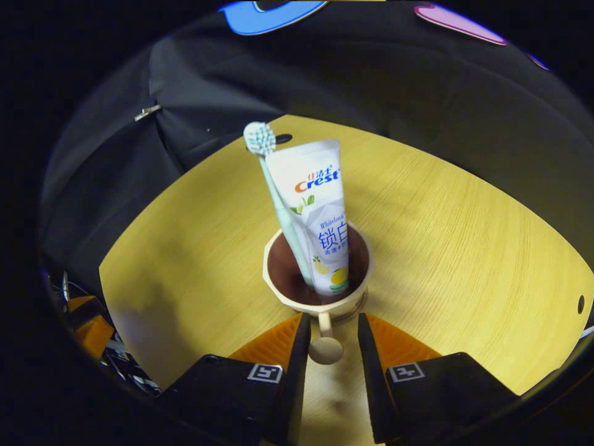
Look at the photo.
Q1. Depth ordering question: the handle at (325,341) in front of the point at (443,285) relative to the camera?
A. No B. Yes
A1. B

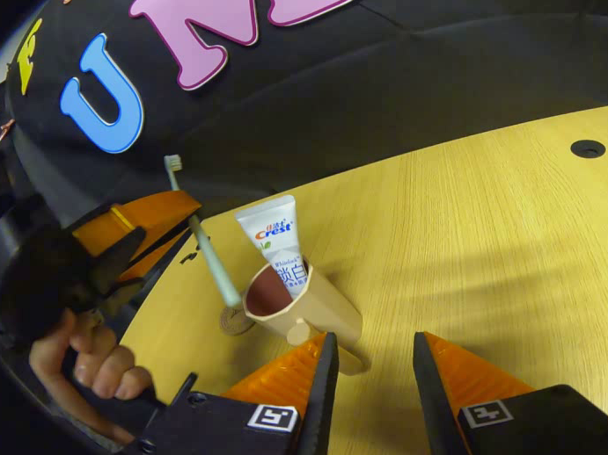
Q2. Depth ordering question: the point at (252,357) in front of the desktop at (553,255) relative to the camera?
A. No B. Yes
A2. A

